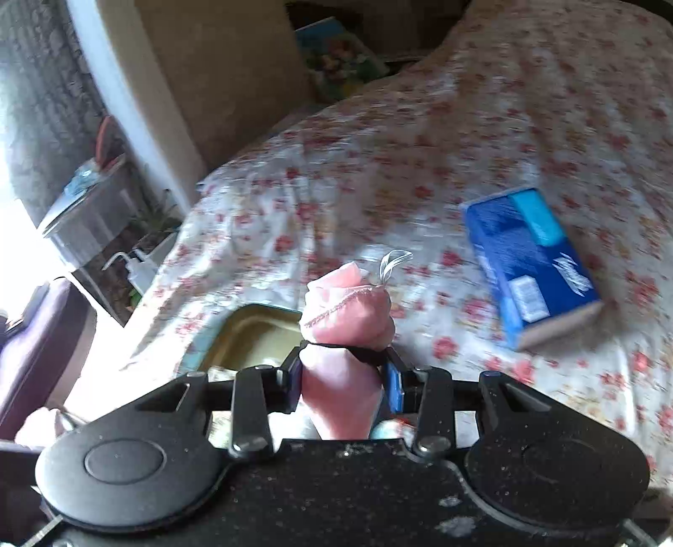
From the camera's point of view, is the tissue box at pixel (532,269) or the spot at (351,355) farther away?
tissue box at pixel (532,269)
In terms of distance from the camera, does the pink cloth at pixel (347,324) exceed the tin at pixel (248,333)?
Nope.
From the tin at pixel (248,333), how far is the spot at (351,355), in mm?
269
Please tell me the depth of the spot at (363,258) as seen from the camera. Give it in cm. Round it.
38
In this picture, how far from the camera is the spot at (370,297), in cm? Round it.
12
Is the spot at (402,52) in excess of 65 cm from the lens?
Yep.
